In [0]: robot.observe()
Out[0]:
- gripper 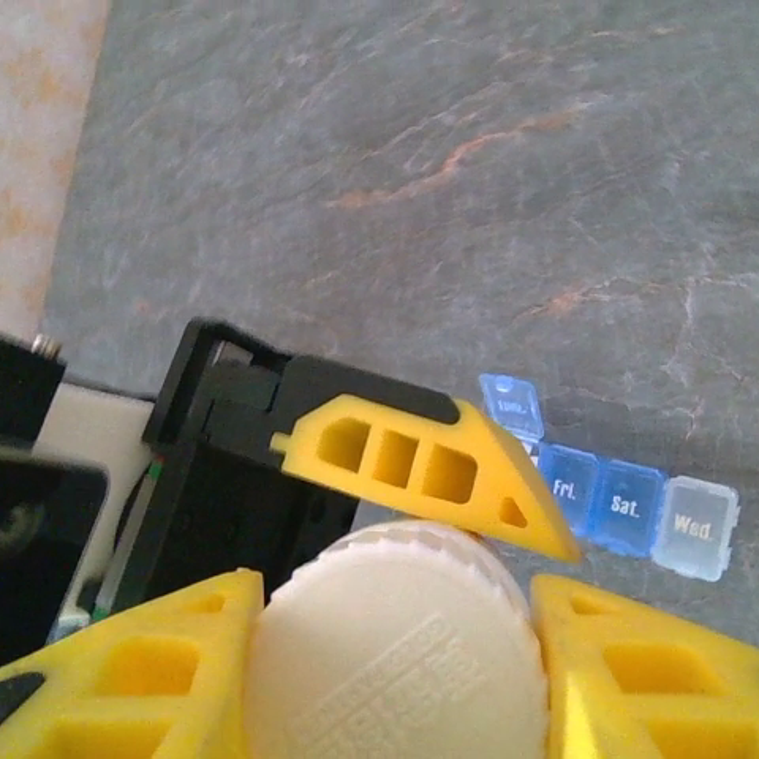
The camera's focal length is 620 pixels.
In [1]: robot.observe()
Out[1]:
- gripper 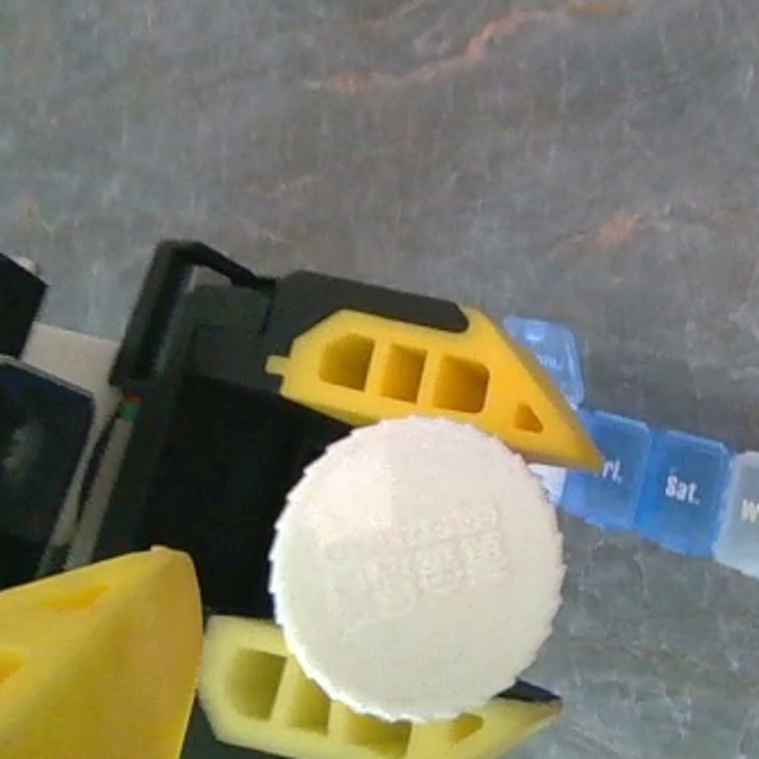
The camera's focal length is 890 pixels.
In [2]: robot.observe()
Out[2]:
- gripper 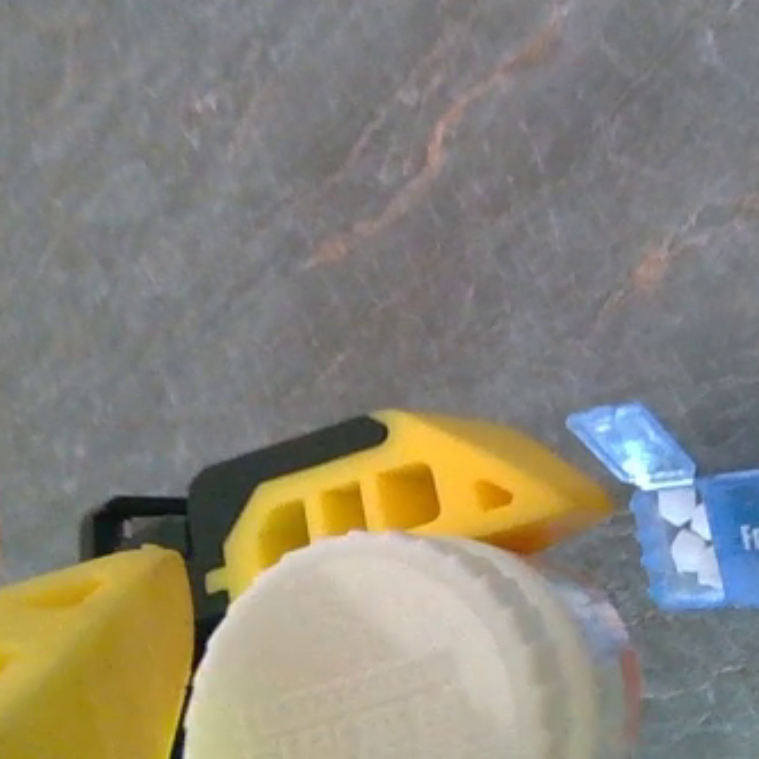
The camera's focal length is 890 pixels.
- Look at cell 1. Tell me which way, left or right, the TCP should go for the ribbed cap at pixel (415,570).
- I'm going with left.
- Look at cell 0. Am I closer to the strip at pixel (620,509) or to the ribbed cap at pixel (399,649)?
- The ribbed cap is the closer one.
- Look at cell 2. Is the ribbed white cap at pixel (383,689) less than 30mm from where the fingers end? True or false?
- true
